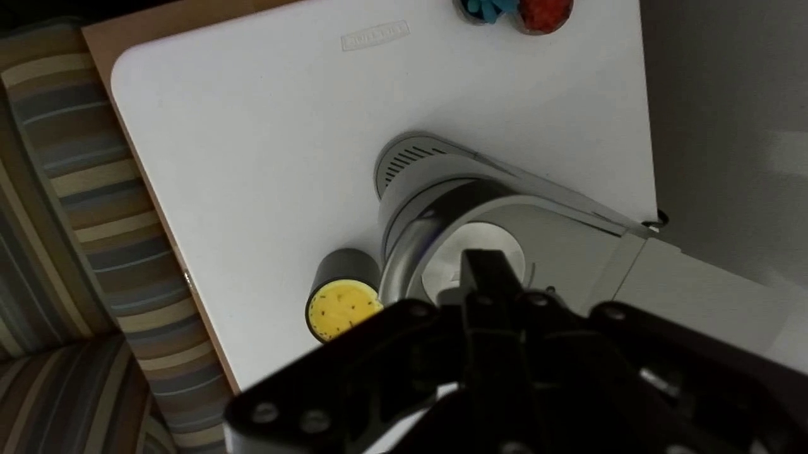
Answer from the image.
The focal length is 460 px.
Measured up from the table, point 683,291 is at 30.0 centimetres.
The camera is 56.0 centimetres above the table.
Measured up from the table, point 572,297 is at 30.9 centimetres.
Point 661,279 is 30.1 centimetres above the table.
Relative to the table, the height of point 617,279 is 30.4 centimetres.
